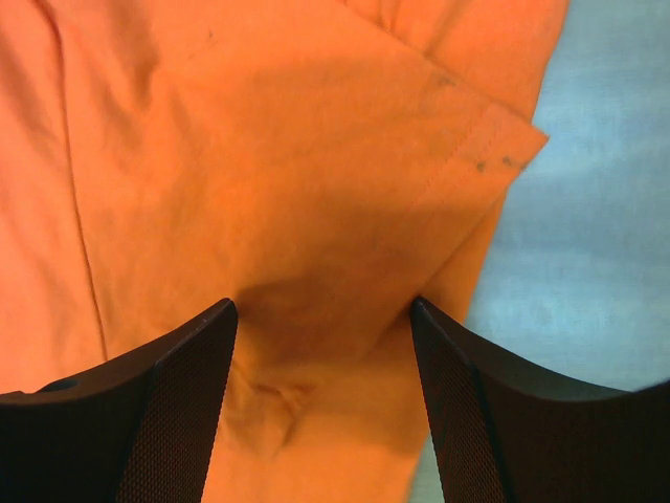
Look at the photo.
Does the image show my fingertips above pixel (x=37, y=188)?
No.
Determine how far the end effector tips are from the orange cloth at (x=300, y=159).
My estimate: 53 millimetres.
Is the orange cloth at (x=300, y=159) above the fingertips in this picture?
Yes.
